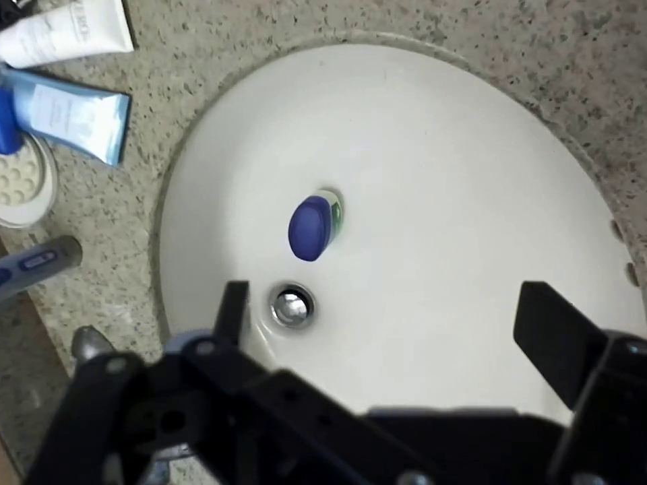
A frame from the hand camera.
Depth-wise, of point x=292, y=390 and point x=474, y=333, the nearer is point x=292, y=390.
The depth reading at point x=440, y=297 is 13.8 inches.
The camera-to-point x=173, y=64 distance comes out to 13.5 inches.
